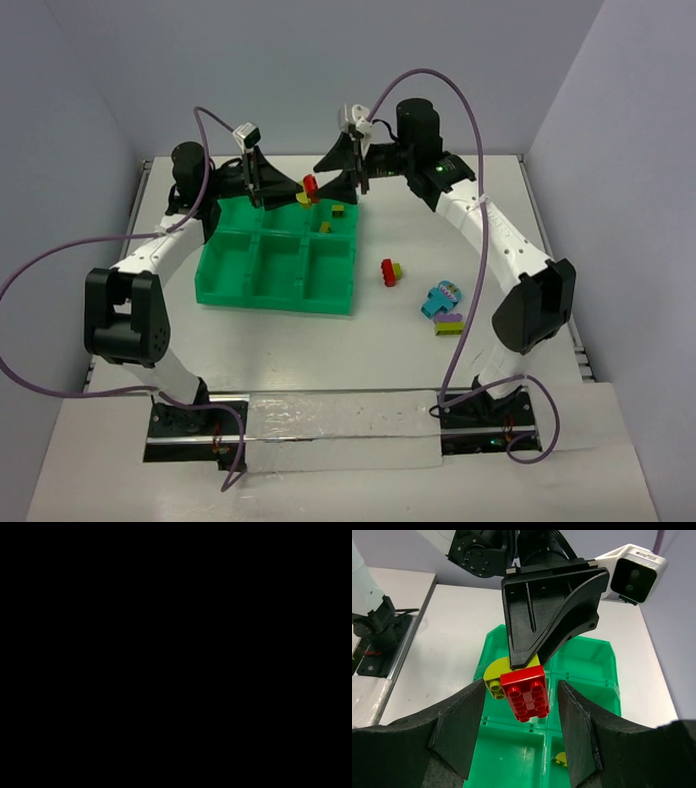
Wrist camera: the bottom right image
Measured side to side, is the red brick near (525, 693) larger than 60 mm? No
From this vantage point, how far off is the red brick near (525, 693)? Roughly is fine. ~6 in
